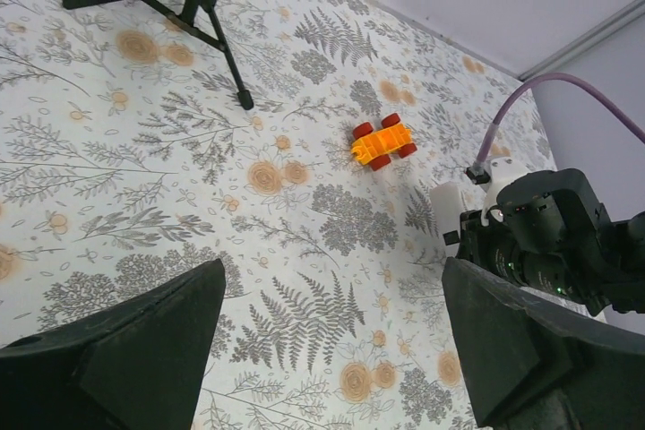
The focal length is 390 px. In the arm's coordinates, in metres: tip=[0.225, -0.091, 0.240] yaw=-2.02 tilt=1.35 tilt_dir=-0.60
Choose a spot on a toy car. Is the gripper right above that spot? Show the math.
Toy car: at (374, 145)
Going straight down, the gripper lands at: (185, 334)
Error right in the image ≈ 0.191 m
Error up in the image ≈ 0.253 m
Image right, in the arm's axes = (cos(yaw), sin(yaw)) = (cos(-2.02), sin(-2.02)) = (-0.434, -0.901)
Image up, in the arm's axes = (-sin(yaw), cos(yaw)) = (0.901, -0.434)
Move = error right * image right + error up * image up = 0.191 * (-0.434, -0.901) + 0.253 * (0.901, -0.434) = (0.145, -0.282) m
Goal = tip + move = (0.225, -0.091) + (0.145, -0.282) = (0.370, -0.373) m
Distance to move = sqrt(0.145^2 + (-0.282)^2) = 0.317 m
Lined up (within 0.02 m)? 0.317 >= 0.02, so no
